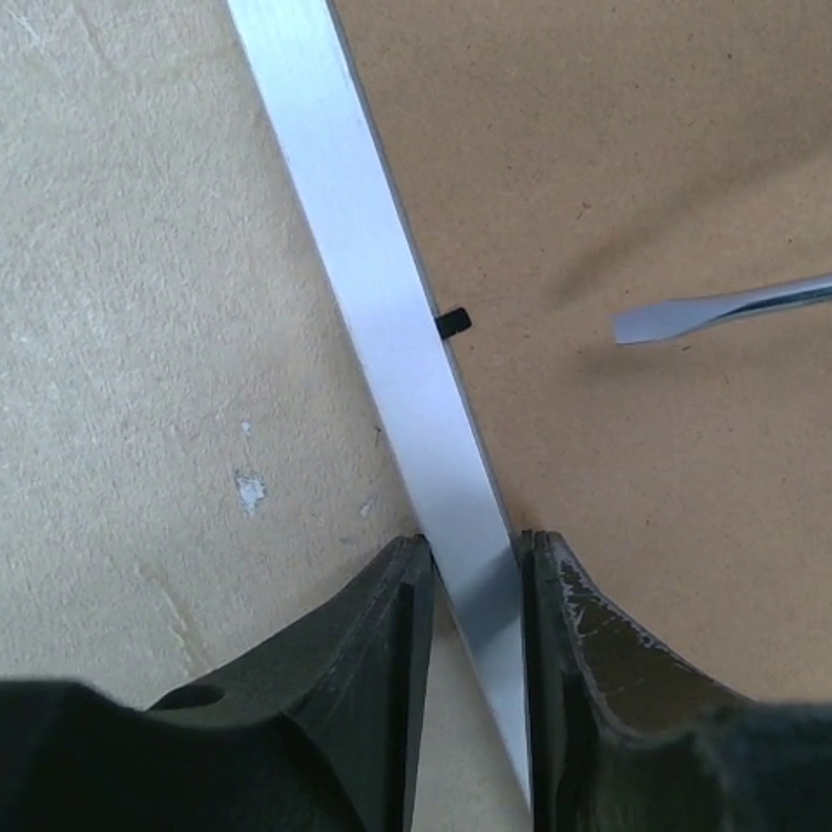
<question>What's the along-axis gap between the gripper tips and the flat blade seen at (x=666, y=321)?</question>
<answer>Approx. 3.0 centimetres.</answer>
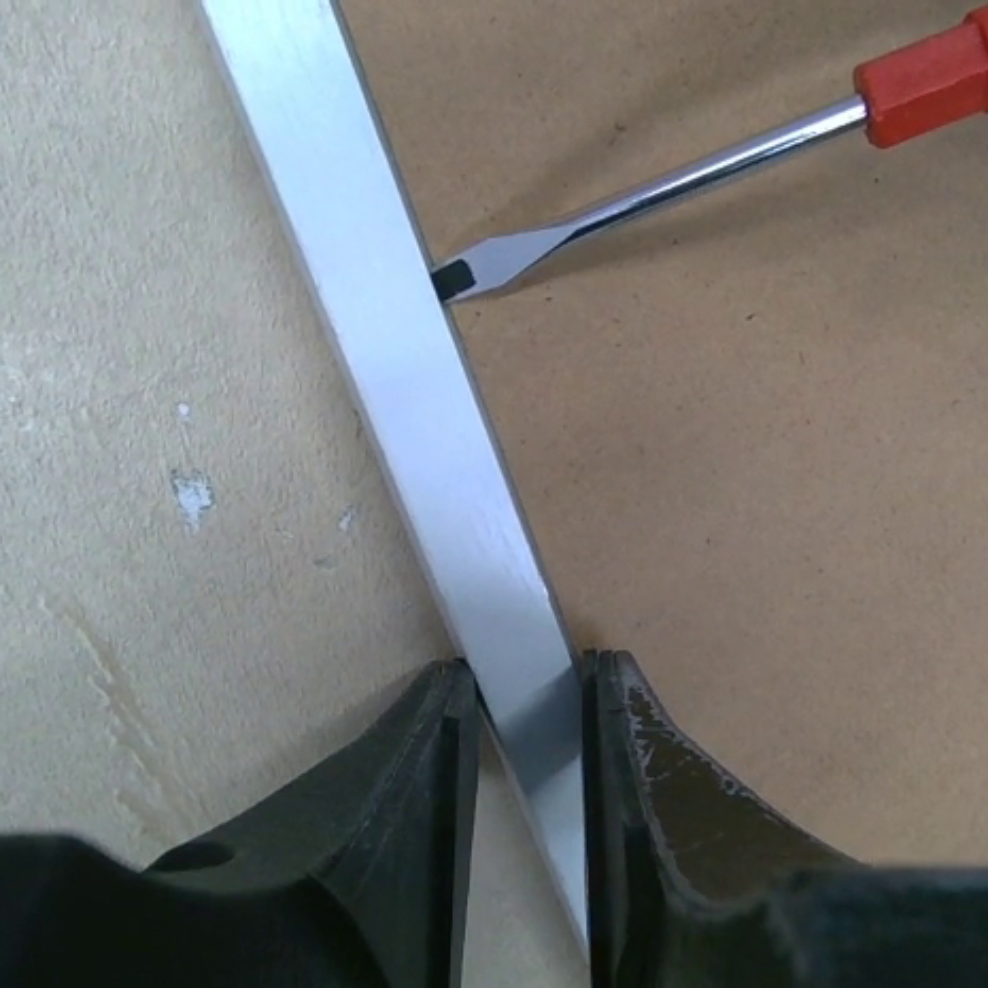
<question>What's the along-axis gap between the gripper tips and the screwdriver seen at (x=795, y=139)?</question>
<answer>Approx. 4.4 centimetres.</answer>
